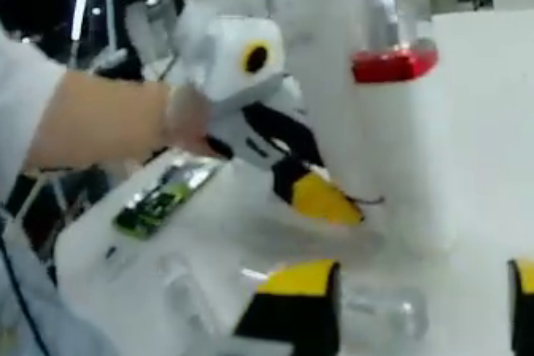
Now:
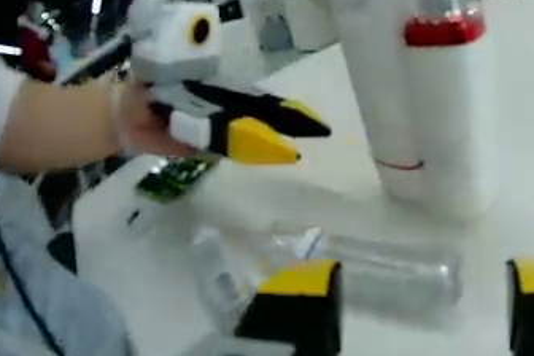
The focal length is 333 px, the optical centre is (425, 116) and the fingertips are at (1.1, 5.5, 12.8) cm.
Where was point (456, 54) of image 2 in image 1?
[406, 89]
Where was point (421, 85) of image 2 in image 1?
[373, 120]
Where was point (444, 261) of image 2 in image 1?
[407, 298]
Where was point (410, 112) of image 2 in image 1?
[366, 147]
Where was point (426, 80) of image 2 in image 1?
[377, 116]
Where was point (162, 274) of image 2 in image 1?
[139, 313]
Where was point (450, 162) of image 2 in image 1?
[409, 198]
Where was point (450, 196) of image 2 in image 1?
[411, 231]
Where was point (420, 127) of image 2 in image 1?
[376, 163]
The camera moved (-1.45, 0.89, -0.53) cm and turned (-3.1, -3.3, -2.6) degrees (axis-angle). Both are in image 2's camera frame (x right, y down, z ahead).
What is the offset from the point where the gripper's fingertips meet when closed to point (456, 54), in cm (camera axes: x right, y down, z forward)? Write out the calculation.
In image 1: (406, 89)
Lens distortion: small
Without the rotation = (406, 89) rotated by (3.1, 3.3, 2.6) degrees = (427, 70)
Parallax in x = 427 − 456 = -29 px
Pixels from centre = 427 − 425 = 2 px
Depth = (focal length × move right − pixels from centre × move ahead) ÷ parallax = (333 × (-1.45) − 2 × (-0.53)) ÷ (-29) = (-482.85 − (-1.06)) ÷ (-29) = -481.79 ÷ (-29) = 16.6 cm
Right of the camera = (x − centre x) × depth ÷ focal length = (456 − 425) × 16.6 ÷ 333 = 1.5 cm
Down from the camera = (y − centre y) × depth ÷ focal length = (54 − 116) × 16.6 ÷ 333 = -3.1 cm
From the fingertips = (right, down, depth) − fingertips = (1.5, -3.1, 16.6) − (1.1, 5.5, 12.8) = (0.4, -8.6, 3.8) cm
If I closed now, would that point be between the fingertips? no
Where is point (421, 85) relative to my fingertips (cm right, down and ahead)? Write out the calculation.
In image 1: (373, 120)
Lens distortion: small
Without the rotation = (373, 120) rotated by (3.1, 3.3, 2.6) degrees = (393, 100)
Parallax in x = 393 − 421 = -28 px
Pixels from centre = 393 − 425 = -32 px
Depth = (focal length × move right − pixels from centre × move ahead) ÷ parallax = (333 × (-1.45) − (-32) × (-0.53)) ÷ (-28) = (-482.85 − 16.96) ÷ (-28) = -499.81 ÷ (-28) = 17.9 cm
Right of the camera = (x − centre x) × depth ÷ focal length = (421 − 425) × 17.9 ÷ 333 = -0.2 cm
Down from the camera = (y − centre y) × depth ÷ focal length = (85 − 116) × 17.9 ÷ 333 = -1.7 cm
From the fingertips = (right, down, depth) − fingertips = (-0.2, -1.7, 17.9) − (1.1, 5.5, 12.8) = (-1.3, -7.2, 5.1) cm
If I closed now, would that point be between the fingertips? no
